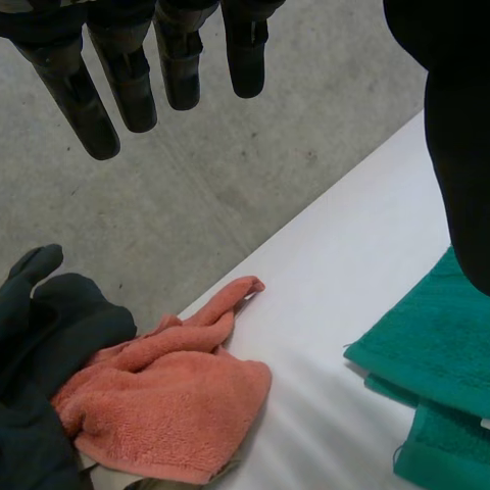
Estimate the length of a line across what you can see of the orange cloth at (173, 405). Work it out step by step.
Physical size: about 15.6 cm
Endpoints: (83, 453), (259, 361)
Size in pixels = sqrt((259 - 83)^2 + (453 - 361)^2) = 199 px
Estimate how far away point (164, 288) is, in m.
0.685
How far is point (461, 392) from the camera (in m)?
0.226
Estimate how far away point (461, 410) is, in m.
0.219
